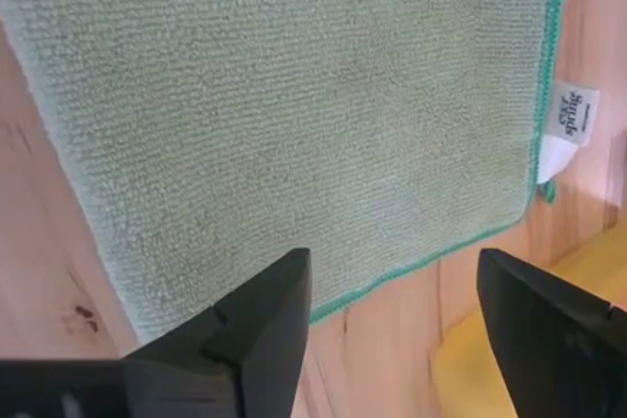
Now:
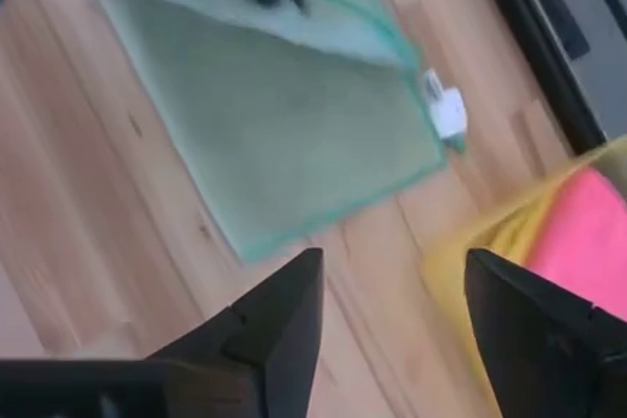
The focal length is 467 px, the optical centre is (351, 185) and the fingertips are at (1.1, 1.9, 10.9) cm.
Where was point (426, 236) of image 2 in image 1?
[458, 320]
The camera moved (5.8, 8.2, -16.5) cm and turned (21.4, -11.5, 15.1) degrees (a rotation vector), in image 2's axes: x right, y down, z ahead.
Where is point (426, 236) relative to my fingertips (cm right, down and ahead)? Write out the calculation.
Same point in image 1: (458, 320)
Lens distortion: small
Corrected for the turn = (458, 320) rotated by (-21.4, 11.5, -15.1) degrees = (667, 505)
Disparity in y = 505 - 236 = 269 px
Pixels from centre = 505 - 185 = 320 px
Depth = (focal length * move down - pixels from centre * move ahead) / disparity = (467 * 8.2 - 320 * (-16.5)) / 269 = (3829.4 - (-5280)) / 269 = 9109.4 / 269 = 33.9 cm
Right of the camera = (x - centre x) * depth / focal length = (426 - 351) * 33.9 / 467 = 5.4 cm
Down from the camera = (y - centre y) * depth / focal length = (236 - 185) * 33.9 / 467 = 3.7 cm
From the fingertips = (right, down, depth) - fingertips = (5.4, 3.7, 33.9) - (1.1, 1.9, 10.9) = (4.3, 1.8, 23.0) cm
Between the fingers? no
